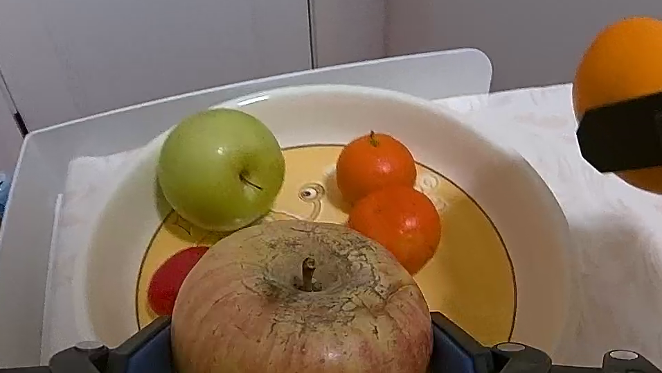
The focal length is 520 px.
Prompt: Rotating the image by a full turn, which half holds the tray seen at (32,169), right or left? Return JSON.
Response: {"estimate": "left"}

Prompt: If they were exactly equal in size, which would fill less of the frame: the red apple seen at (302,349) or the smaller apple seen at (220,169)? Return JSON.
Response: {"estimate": "the smaller apple"}

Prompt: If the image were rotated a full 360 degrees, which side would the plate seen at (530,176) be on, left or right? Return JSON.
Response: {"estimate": "right"}

